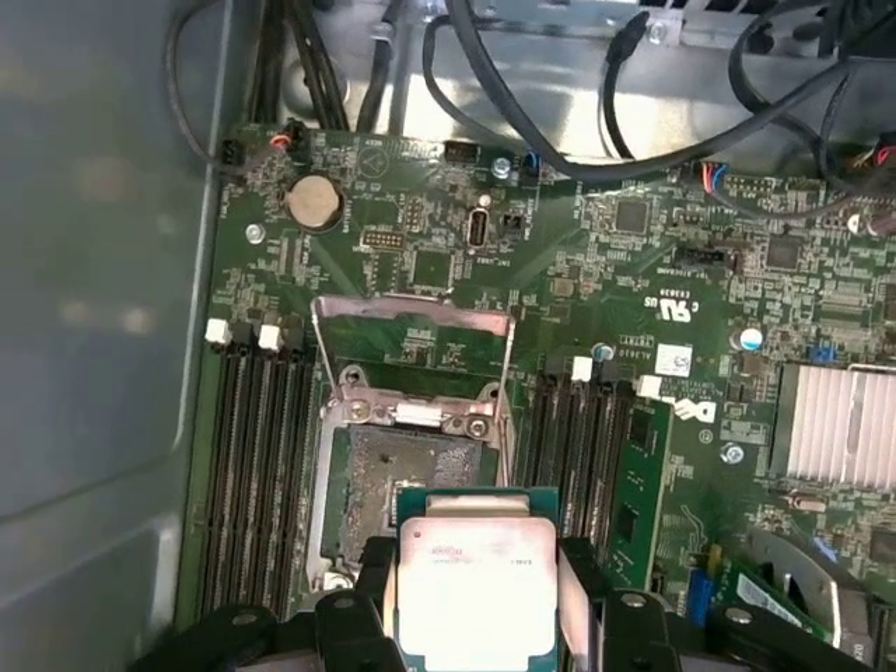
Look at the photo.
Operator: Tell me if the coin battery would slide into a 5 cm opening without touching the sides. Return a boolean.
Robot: True
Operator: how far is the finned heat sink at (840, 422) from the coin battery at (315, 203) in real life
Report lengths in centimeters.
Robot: 21.2 cm
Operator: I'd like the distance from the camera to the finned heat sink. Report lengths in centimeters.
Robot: 20.1 cm
